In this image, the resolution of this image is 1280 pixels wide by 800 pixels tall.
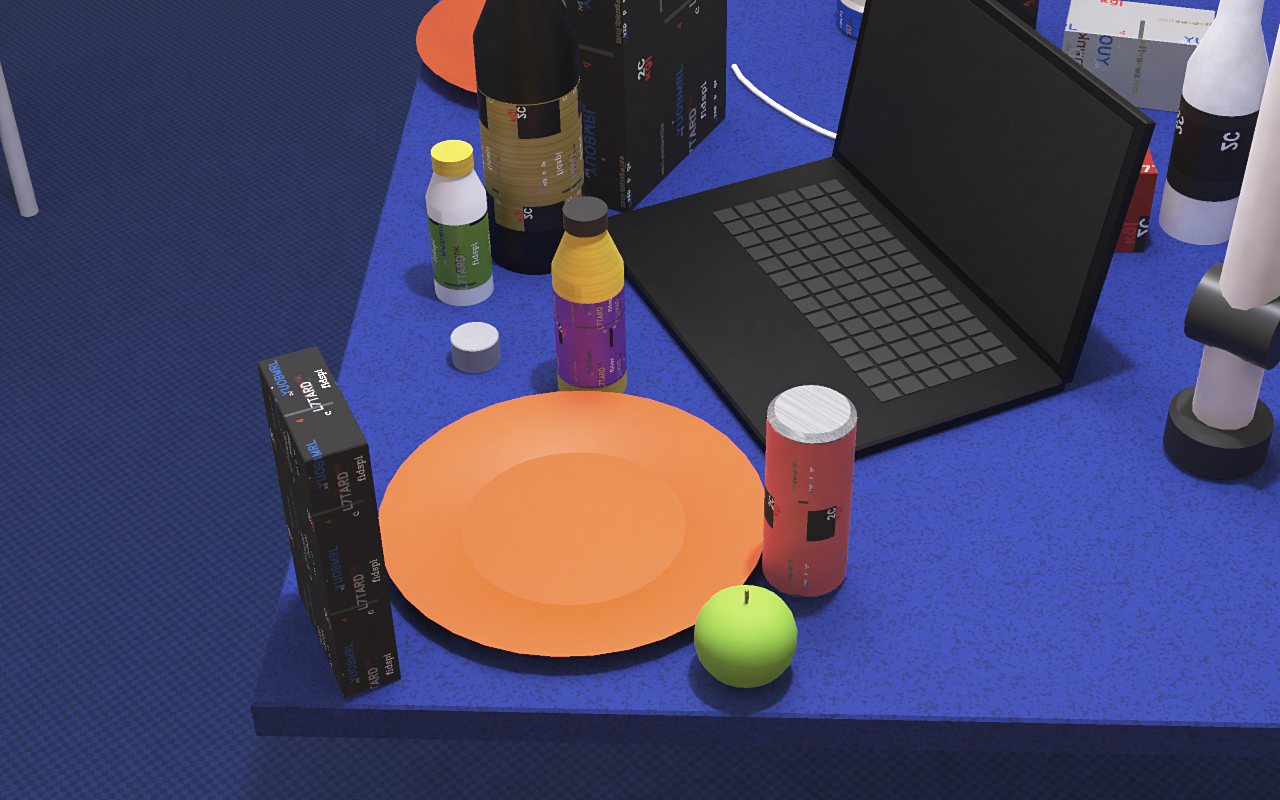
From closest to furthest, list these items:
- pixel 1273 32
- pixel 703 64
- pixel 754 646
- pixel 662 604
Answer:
pixel 754 646 < pixel 662 604 < pixel 703 64 < pixel 1273 32

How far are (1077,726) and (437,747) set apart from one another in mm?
1173

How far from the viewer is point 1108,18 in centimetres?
163.1

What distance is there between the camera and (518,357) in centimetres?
138.7

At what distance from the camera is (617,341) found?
131.8cm

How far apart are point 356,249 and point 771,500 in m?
1.877

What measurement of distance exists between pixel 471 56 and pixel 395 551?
653 millimetres

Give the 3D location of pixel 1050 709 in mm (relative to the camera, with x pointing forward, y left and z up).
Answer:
(1117, -240, -181)

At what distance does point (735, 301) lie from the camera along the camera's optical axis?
1.415 meters

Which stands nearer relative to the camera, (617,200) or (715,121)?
(617,200)

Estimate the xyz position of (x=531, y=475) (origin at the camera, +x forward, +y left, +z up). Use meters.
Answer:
(1.280, 0.073, -0.051)

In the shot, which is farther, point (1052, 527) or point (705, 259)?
point (705, 259)

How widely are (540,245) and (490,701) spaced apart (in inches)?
17.16

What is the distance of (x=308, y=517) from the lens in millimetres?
1062

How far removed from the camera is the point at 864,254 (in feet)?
4.783

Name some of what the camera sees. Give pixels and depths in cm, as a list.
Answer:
- box (1136,47): 160.9 cm

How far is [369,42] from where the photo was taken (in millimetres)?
3444

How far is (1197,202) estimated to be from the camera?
1.461 metres
